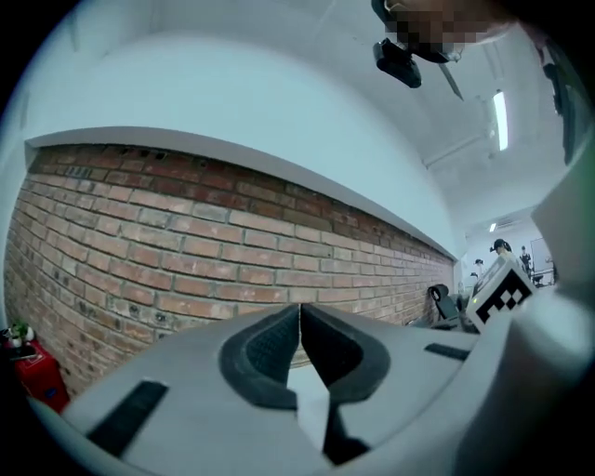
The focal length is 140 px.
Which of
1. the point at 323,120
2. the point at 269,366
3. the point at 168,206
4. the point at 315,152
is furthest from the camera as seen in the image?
the point at 323,120

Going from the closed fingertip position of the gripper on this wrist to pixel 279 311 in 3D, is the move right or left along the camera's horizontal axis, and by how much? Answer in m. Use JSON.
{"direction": "left", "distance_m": 0.022}

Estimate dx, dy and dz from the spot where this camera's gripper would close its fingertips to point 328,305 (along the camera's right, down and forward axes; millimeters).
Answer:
(111, 214, 400)

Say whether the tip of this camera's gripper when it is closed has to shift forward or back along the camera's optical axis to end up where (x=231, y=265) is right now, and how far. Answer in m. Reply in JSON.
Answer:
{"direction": "forward", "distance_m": 0.284}

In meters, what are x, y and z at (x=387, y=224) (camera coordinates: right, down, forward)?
(0.582, -0.083, 0.825)

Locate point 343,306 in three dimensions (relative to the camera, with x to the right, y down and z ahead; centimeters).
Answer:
(19.1, 29.2, 54.1)

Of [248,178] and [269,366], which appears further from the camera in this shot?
[248,178]

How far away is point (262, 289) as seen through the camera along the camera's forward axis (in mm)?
420

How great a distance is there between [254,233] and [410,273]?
1117 millimetres

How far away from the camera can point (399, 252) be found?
0.84 m

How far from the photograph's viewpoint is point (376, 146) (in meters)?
0.74

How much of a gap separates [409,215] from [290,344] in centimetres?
98.9

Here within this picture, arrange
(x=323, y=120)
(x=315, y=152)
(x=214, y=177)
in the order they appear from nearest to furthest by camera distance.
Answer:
(x=214, y=177)
(x=315, y=152)
(x=323, y=120)

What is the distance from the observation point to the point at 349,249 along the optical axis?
62.0 cm

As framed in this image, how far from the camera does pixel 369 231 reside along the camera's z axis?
2.356 feet

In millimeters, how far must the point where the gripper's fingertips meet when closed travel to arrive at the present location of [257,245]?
363

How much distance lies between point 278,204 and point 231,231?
19.3cm

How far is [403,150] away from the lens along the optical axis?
3.624 ft

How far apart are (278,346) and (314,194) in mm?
583

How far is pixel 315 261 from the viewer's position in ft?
1.73

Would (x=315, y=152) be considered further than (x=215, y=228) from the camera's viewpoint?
Yes

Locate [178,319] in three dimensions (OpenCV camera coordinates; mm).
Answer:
(-336, 232, 290)

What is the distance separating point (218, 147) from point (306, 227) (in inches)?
15.93

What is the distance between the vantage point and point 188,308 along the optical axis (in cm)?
31.1

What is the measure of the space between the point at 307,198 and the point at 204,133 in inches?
16.85

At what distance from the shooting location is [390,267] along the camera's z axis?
0.75m

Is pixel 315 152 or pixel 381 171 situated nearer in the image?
pixel 315 152
